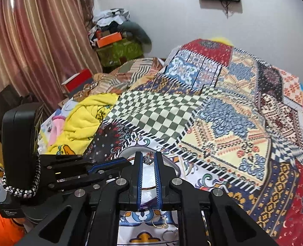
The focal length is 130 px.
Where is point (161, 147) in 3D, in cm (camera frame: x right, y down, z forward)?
(1.9, 4.4, 23.9)

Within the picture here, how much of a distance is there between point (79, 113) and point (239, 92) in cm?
60.7

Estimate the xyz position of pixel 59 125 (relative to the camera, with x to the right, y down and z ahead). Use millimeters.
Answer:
(-461, 13, 548)

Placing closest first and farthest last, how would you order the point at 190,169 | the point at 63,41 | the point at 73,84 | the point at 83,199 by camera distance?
1. the point at 83,199
2. the point at 190,169
3. the point at 73,84
4. the point at 63,41

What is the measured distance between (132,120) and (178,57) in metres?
0.399

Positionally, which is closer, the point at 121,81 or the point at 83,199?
the point at 83,199

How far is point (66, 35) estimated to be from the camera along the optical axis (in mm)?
1161

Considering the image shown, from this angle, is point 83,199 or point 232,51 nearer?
point 83,199

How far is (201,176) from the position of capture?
19.1cm

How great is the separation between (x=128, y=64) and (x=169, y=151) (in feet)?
3.294

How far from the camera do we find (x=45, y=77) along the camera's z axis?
3.766 feet

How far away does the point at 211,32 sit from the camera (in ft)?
3.248

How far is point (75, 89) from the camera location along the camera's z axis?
981mm

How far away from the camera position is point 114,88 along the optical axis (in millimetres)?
778

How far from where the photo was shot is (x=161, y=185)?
0.077m

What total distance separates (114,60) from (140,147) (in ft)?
4.898

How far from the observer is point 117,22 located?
3.740 ft

